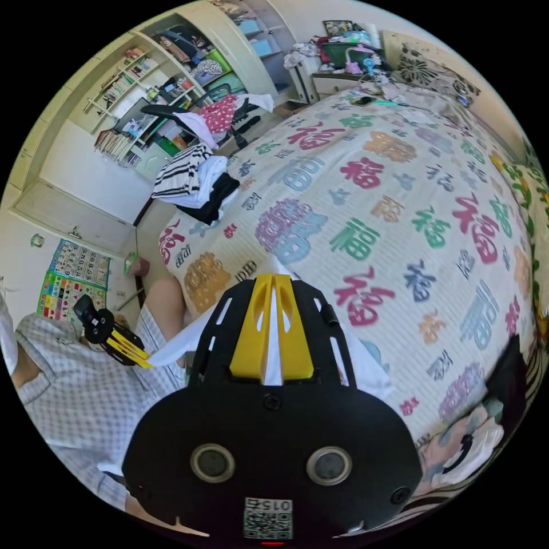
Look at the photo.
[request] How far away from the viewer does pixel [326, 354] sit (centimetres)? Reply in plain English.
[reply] I'd say 6.4 centimeters.
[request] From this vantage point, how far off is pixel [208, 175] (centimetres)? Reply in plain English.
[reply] The camera is 40.8 centimeters from pixel [208, 175].
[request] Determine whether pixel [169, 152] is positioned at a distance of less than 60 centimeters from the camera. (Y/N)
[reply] N
